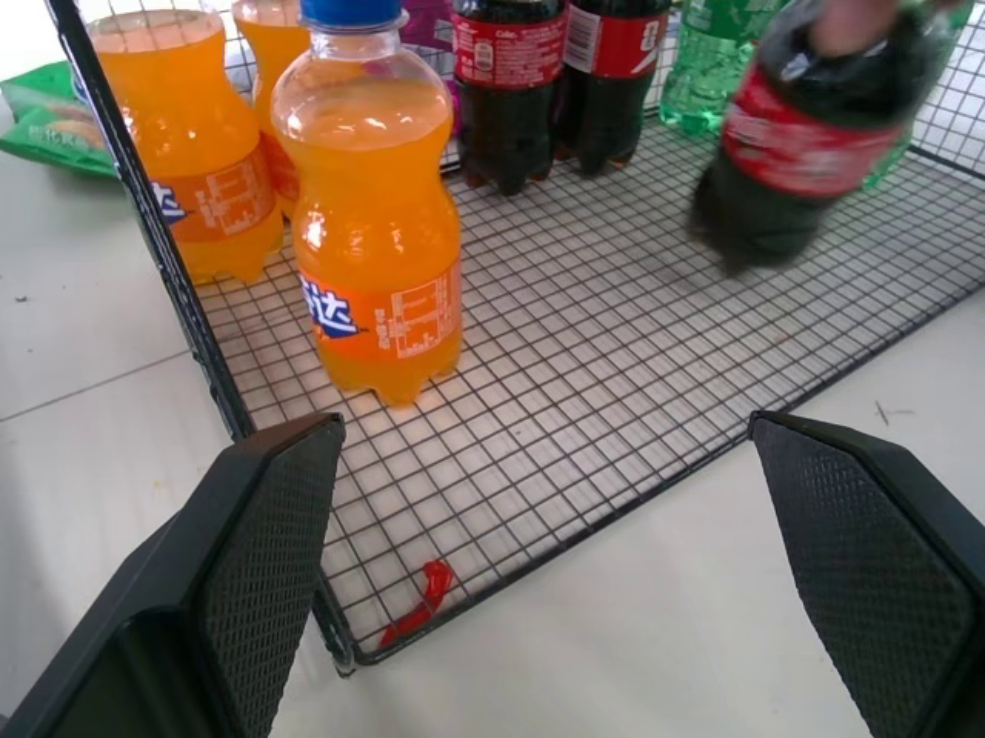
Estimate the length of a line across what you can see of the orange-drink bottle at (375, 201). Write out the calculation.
True size ≈ 5.3 cm
Edge pixels: (296, 206), (452, 197)
Size in pixels = √((452 − 296)² + (206 − 197)²) = 156 px
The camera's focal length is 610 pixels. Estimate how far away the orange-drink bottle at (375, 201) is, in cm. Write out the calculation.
Distance = focal length × true size / size in pixels = 610 × 5.3 / 156 = 20.7 cm
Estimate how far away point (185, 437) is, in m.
0.25
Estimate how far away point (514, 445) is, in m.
0.25
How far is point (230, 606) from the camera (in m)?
0.06
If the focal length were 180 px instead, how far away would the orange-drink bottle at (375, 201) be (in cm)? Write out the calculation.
Distance = focal length × true size / size in pixels = 180 × 5.3 / 156 = 6.1 cm
